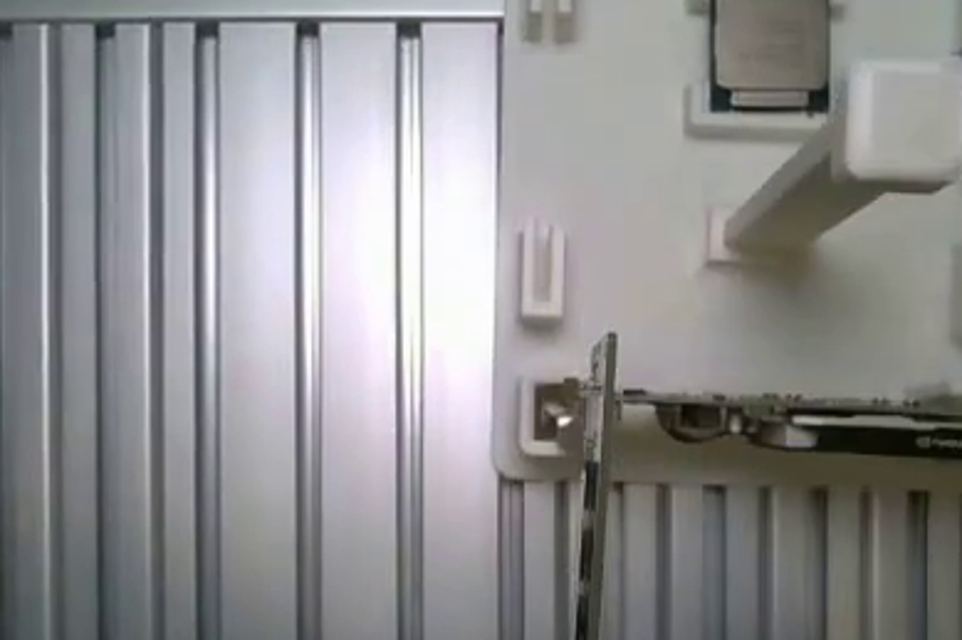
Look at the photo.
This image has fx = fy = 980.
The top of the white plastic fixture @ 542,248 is 2.7 centimeters above the work surface.
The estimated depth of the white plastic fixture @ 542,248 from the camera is 35.8 centimeters.
